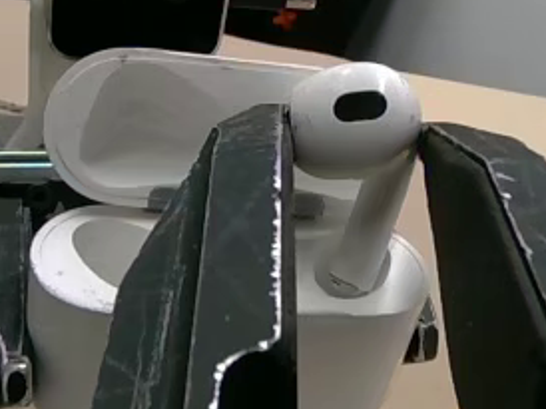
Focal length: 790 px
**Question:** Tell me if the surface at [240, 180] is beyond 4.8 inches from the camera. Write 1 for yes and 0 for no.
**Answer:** 0

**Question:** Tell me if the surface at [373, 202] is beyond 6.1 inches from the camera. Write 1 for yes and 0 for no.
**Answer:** 0

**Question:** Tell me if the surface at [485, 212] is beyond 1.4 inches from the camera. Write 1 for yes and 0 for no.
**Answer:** 1

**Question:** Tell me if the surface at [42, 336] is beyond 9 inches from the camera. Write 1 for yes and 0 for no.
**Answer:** 0

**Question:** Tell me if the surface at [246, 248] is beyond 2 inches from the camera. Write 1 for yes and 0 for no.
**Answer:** 1

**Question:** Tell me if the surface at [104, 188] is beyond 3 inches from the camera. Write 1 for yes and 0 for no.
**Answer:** 1

